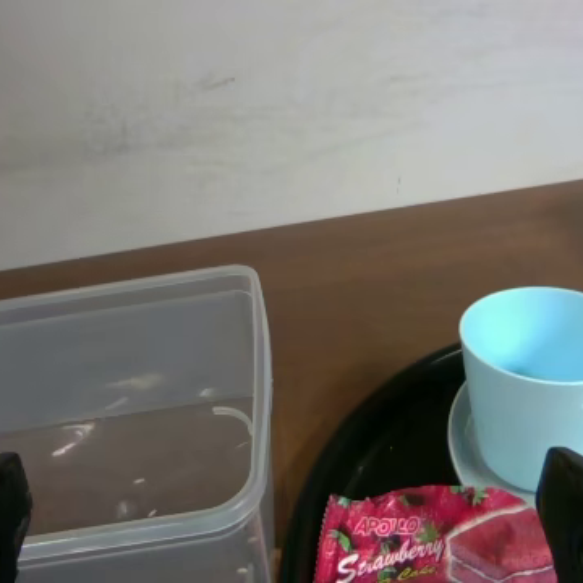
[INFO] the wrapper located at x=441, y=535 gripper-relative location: 2.7 inches to the right / 5.0 inches down / 3.6 inches forward
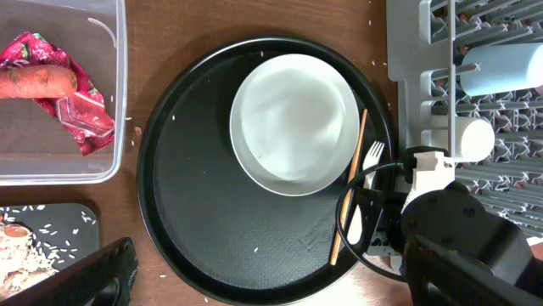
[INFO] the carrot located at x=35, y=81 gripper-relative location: 9.0 inches to the left / 0.7 inches up / 7.7 inches forward
